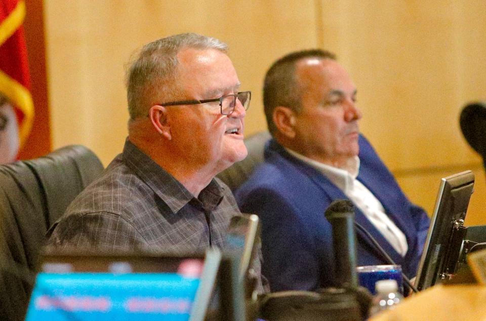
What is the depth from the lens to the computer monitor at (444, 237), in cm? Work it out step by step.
Edges: (462, 171), (432, 285)
True size across the line of sight ≈ 21.6 cm
Size in the image = √((462 - 432)² + (285 - 171)²) = 118 px
Focal length ≈ 2430 px
Depth = focal length × true size / size in the image = 2430 × 21.6 / 118 = 444.8 cm
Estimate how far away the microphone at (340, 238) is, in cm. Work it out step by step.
Edges: (339, 199), (344, 287)
True size across the line of sight ≈ 14.8 cm
Size in the image = √((344 - 339)² + (287 - 199)²) = 88 px
Depth = focal length × true size / size in the image = 2430 × 14.8 / 88 = 408.7 cm
